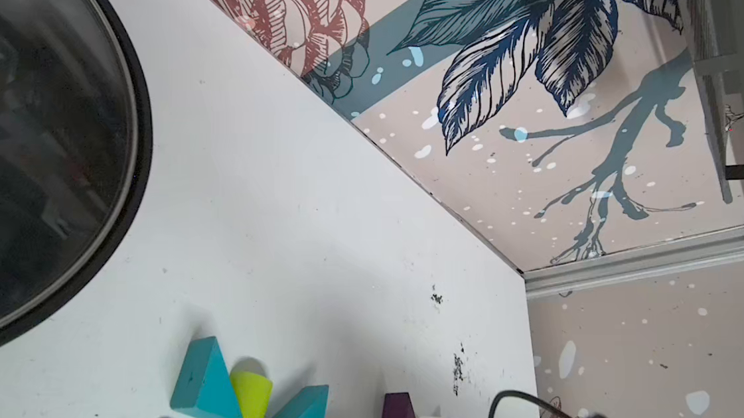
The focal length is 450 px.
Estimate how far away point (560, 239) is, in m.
0.822
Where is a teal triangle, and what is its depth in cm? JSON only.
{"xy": [206, 400], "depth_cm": 27.5}
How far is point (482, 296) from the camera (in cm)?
71.0
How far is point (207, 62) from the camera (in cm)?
39.1
